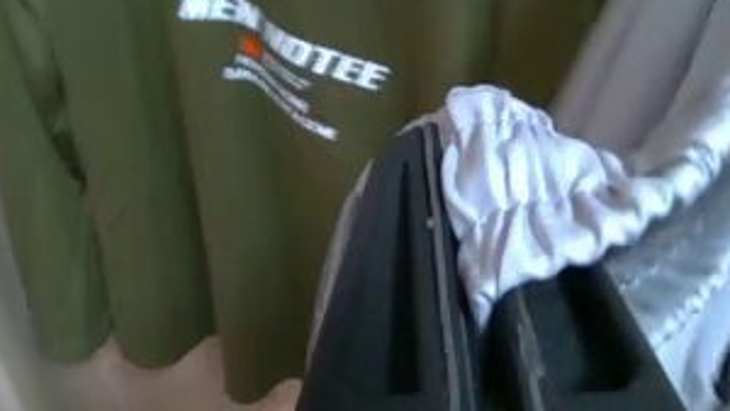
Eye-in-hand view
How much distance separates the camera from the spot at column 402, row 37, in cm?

49.8 cm

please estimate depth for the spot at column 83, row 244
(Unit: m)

0.684 m

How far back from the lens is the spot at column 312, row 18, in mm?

507 mm

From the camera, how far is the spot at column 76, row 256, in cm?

69.0 cm

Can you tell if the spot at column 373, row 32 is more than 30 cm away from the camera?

yes

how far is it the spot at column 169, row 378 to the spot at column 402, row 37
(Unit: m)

0.574 m

